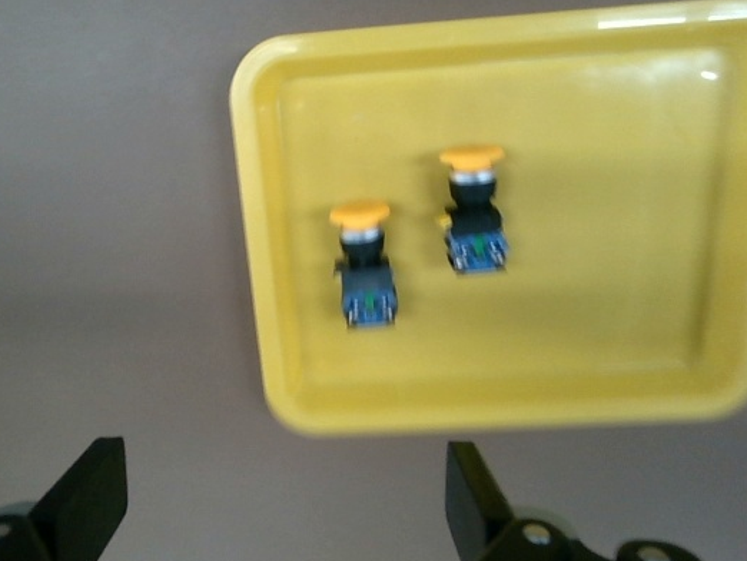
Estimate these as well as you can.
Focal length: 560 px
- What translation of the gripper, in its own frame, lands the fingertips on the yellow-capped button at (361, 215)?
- It's 0.03 metres to the right, 0.06 metres up and 0.20 metres forward.
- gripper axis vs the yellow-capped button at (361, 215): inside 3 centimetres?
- No.
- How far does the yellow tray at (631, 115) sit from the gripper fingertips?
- About 0.31 metres from the yellow tray at (631, 115).
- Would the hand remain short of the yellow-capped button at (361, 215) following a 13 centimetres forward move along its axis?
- Yes.
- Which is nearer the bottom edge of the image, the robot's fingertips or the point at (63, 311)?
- The robot's fingertips are nearer the bottom of the image than the point at (63, 311).
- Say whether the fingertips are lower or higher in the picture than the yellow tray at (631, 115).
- In the picture, the fingertips appear lower than the yellow tray at (631, 115).
